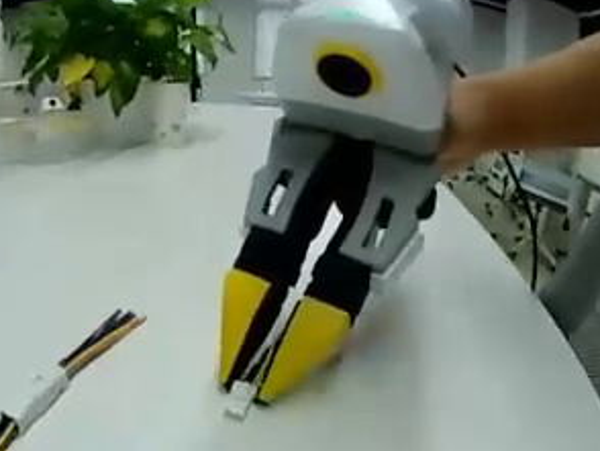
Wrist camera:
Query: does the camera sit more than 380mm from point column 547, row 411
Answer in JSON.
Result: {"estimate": false}
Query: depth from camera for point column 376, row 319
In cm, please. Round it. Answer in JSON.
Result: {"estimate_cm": 25}
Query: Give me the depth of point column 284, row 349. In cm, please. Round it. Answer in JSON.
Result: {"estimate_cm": 17}
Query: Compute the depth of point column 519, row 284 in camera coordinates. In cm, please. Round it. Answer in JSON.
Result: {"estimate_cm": 34}
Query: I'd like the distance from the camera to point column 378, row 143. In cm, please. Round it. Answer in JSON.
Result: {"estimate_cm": 20}
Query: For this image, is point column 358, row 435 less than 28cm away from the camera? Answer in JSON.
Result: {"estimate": true}
